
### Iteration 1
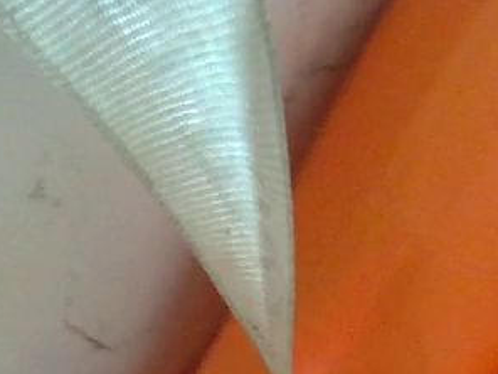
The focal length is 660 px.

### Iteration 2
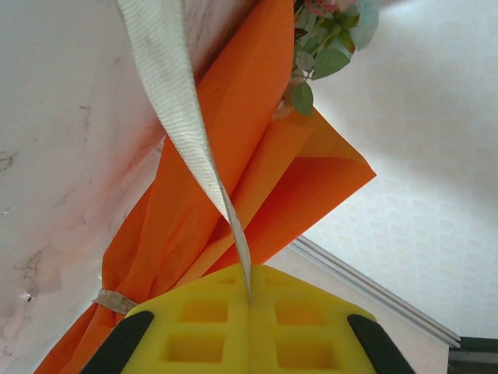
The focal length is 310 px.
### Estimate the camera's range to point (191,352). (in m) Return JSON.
{"estimate_m": 0.061}

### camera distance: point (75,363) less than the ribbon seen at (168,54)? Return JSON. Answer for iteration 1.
{"estimate": false}

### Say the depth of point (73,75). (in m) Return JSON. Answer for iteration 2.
{"estimate_m": 0.101}

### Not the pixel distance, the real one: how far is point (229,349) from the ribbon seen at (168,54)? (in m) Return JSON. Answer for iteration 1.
{"estimate_m": 0.072}

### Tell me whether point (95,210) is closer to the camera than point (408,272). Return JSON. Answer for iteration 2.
{"estimate": true}

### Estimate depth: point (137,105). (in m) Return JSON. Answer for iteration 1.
{"estimate_m": 0.077}

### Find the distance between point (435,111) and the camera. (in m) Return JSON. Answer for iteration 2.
{"estimate_m": 0.456}

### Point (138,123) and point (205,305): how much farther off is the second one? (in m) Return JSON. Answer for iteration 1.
{"estimate_m": 0.065}

